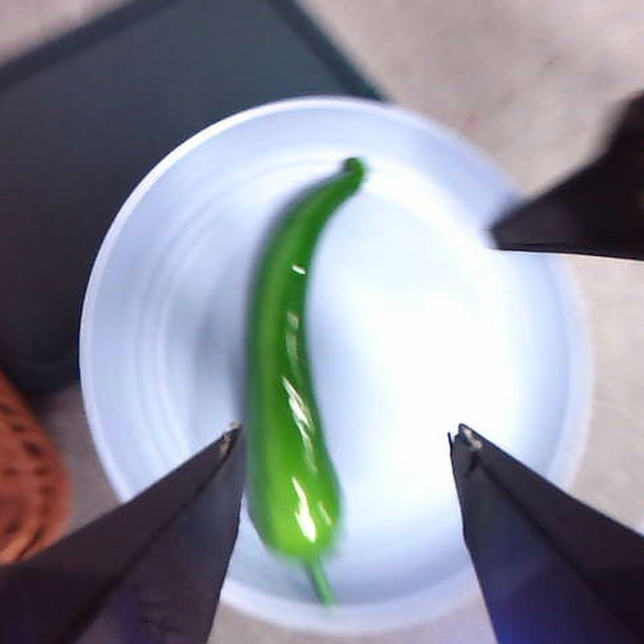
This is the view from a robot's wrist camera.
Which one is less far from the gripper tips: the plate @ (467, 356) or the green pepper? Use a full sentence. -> Among the plate and the green pepper, the end effector's fingertips are closer to the green pepper.
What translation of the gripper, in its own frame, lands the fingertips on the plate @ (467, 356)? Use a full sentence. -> The fingertips will meet the plate @ (467, 356) after a gripper-frame move of 0.061 m to the right, 0.057 m down and 0.180 m forward.
